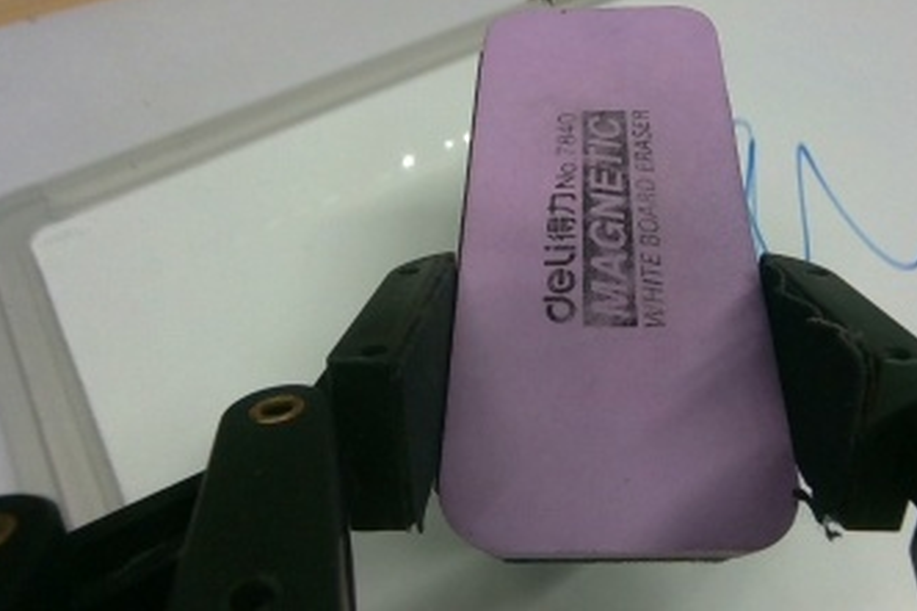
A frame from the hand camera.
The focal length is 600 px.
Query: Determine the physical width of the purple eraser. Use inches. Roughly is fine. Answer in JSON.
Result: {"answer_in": 2}
